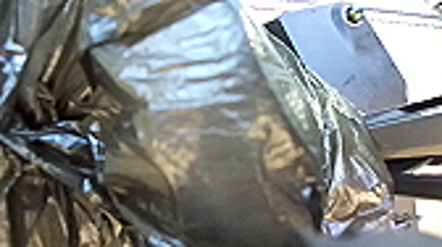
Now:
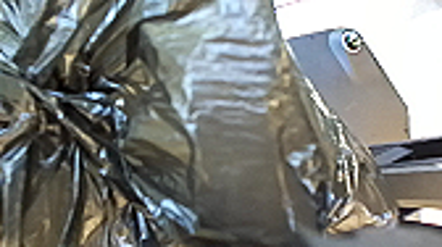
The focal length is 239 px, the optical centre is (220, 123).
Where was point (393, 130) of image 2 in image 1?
[388, 99]
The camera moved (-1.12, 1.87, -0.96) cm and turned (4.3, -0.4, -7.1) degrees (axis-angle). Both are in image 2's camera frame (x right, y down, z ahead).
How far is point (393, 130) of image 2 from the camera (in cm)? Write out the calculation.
Same point in image 1: (388, 99)
Lens distortion: small
Without the rotation = (388, 99) rotated by (-4.3, 0.4, 7.1) degrees = (391, 138)
Parallax in y = 138 - 130 = 8 px, too small to triangulate
Depth ≈ 52.6 cm
